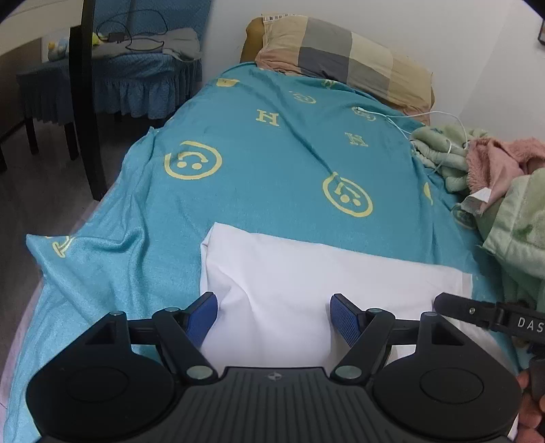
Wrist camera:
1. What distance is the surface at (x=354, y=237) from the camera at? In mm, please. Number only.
269
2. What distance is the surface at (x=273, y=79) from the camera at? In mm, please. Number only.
548
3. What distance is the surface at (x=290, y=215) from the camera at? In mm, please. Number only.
264
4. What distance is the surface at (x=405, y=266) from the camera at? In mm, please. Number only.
209
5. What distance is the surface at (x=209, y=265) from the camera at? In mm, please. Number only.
175
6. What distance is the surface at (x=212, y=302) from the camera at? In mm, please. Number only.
136
